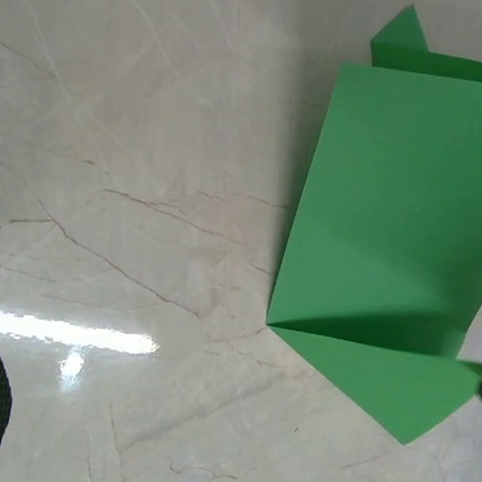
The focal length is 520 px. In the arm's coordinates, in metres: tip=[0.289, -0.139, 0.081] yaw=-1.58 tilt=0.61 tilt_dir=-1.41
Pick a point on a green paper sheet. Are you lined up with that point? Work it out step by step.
Green paper sheet: at (439, 151)
Where the gripper would land if lowered vertically: (121, 244)
Offset right in the image ≈ 0.091 m
Offset up in the image ≈ 0.019 m
Image right, in the arm's axes = (cos(yaw), sin(yaw)) = (cos(-1.58), sin(-1.58)) = (-0.009, -1.000)
Image up, in the arm's axes = (-sin(yaw), cos(yaw)) = (1.000, -0.009)
Move = offset right × image right + offset up × image up = 0.091 × (-0.009, -1.000) + 0.019 × (1.000, -0.009) = (0.018, -0.091) m
Goal = tip + move = (0.289, -0.139) + (0.018, -0.091) = (0.307, -0.230) m
Distance to move = √(0.018² + (-0.091)²) = 0.093 m
Lined up (within 0.02 m)? 0.093 ≥ 0.02, so no
